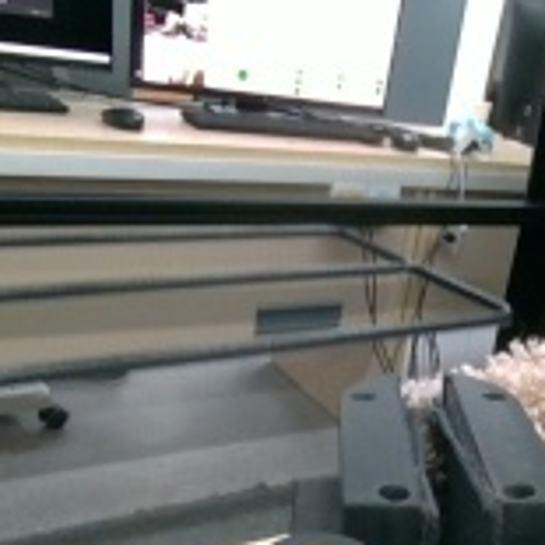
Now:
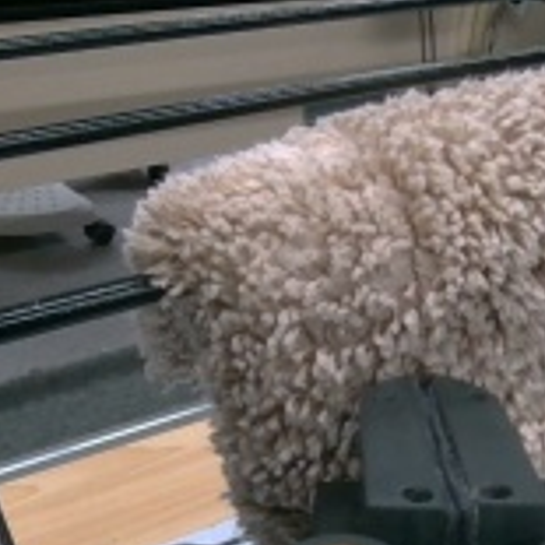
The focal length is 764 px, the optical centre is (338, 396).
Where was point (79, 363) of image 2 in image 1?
[10, 542]
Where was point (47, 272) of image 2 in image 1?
out of view
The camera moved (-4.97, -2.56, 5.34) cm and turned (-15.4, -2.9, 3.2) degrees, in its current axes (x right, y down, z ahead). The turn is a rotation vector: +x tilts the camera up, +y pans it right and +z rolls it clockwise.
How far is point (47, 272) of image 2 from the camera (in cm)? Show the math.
In image 1: out of view, so can't triangulate
Depth ≈ 164.9 cm
